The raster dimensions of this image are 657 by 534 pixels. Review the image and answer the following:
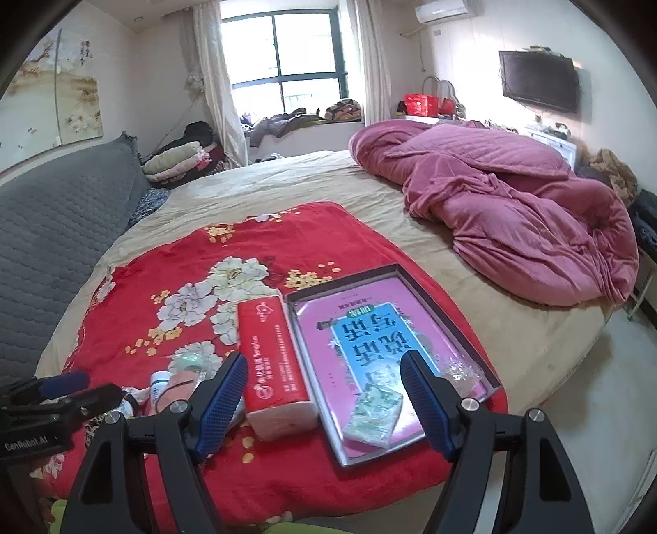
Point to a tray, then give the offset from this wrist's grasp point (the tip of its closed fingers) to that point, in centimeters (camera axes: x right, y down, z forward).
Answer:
[313, 291], offset (-2.3, -2.8, 32.6)

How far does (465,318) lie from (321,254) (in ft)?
1.14

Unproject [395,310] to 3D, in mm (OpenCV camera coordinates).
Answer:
(118, 39, 419)

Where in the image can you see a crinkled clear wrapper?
[460, 372]

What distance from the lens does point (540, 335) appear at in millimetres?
329

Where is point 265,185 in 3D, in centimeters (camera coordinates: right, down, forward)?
(-30.4, -51.1, 116.3)

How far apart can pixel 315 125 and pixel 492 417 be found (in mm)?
3167

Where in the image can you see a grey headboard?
[62, 234]

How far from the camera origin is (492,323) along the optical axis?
1.214ft

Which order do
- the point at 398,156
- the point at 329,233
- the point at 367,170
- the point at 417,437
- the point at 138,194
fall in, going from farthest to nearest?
the point at 138,194 > the point at 367,170 > the point at 398,156 > the point at 329,233 > the point at 417,437

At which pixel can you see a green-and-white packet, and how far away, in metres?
(374, 419), 0.255 metres

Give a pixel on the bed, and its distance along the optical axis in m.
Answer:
(288, 173), 1.310 m

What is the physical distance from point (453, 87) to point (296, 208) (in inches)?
109.97

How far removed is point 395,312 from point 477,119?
2.75 meters

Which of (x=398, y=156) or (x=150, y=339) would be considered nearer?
(x=150, y=339)

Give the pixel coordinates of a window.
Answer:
(283, 49)

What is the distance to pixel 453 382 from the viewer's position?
25.5cm

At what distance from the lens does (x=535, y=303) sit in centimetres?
38.5

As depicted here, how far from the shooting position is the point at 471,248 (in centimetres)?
47.2

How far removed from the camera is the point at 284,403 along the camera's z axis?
0.23 metres

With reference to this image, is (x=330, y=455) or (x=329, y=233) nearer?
(x=330, y=455)

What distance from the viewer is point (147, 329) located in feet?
1.46

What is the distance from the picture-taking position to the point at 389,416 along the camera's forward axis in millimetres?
258
